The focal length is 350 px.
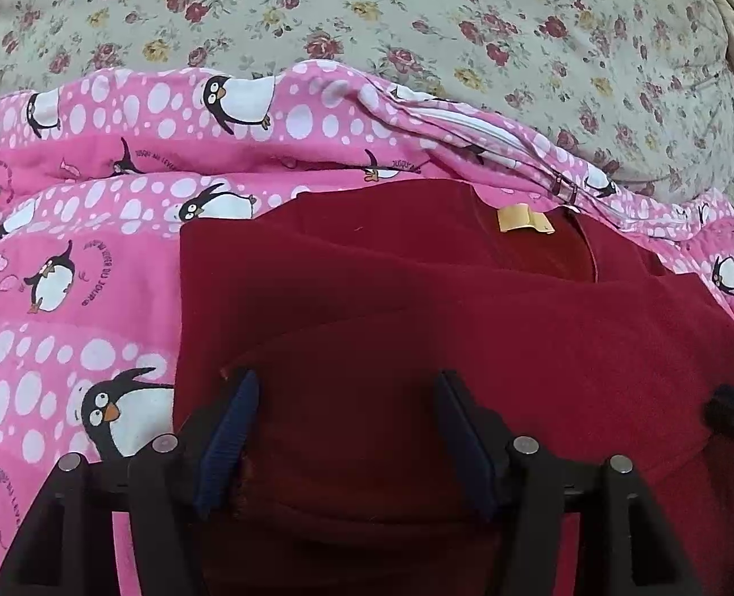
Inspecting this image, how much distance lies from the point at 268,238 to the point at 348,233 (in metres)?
0.049

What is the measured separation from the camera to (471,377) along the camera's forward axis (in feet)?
0.412

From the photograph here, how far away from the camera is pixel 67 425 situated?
90 millimetres

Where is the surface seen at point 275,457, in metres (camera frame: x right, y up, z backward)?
(-0.028, -0.050, -0.098)

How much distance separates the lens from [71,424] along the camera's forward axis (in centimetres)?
9.0

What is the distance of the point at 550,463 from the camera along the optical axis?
66 mm

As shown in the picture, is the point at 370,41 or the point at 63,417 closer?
the point at 63,417

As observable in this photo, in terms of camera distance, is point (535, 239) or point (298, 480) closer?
point (298, 480)

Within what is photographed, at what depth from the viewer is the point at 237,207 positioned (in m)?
0.207

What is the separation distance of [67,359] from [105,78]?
216mm

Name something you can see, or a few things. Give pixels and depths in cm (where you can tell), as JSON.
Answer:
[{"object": "pink penguin-print blanket", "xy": [34, 274]}, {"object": "yellow neck label", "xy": [521, 220], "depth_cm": 22.5}, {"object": "dark red garment", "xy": [404, 302], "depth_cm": 13.7}]

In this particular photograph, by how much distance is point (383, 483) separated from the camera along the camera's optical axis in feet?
0.323

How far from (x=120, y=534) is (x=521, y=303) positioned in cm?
18.5

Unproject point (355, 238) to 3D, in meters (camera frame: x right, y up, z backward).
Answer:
(-0.006, 0.030, -0.175)

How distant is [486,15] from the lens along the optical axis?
23.0cm

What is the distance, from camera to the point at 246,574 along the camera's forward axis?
0.250 feet

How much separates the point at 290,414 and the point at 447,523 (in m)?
0.063

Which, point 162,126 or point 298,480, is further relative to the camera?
point 162,126
